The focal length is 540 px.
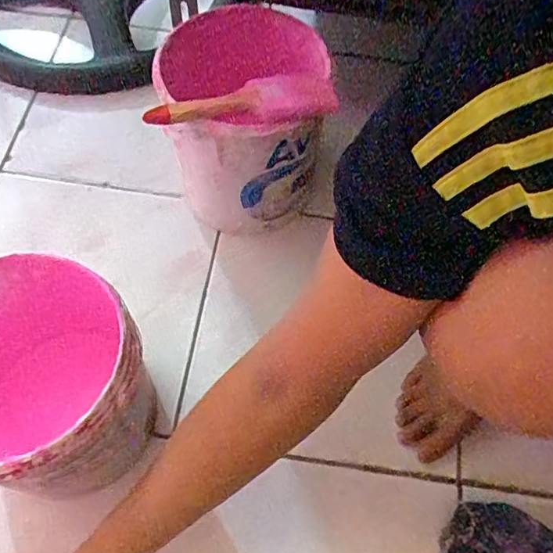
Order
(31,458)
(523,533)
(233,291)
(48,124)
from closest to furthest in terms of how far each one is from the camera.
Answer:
1. (31,458)
2. (523,533)
3. (233,291)
4. (48,124)

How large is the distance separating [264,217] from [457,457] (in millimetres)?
341

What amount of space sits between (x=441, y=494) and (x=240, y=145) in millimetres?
410

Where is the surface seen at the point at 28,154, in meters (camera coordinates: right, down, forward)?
(-0.335, -0.165, 0.727)

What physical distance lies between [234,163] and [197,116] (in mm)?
65

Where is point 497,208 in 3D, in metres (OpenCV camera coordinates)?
(0.092, -0.028, 0.224)

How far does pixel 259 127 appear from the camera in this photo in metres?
0.530

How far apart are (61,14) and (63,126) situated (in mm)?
213

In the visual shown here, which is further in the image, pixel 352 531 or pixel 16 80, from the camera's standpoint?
pixel 16 80

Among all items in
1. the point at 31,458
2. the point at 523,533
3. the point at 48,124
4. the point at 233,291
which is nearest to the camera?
the point at 31,458

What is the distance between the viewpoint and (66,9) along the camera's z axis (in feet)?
2.770

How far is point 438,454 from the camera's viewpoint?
0.560m

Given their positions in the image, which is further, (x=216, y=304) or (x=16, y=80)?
(x=16, y=80)

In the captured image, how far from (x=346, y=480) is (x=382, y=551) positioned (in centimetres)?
7.3

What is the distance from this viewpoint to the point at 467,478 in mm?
557

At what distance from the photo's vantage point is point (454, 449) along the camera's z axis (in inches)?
22.07

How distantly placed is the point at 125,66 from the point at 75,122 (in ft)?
0.586

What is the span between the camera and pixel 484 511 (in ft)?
1.707

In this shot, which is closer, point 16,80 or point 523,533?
point 523,533

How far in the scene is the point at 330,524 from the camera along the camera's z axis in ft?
1.750

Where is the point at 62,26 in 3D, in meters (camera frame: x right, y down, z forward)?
(-0.351, -0.410, 0.887)

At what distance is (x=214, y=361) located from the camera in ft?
2.028

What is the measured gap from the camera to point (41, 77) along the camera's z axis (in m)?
0.833
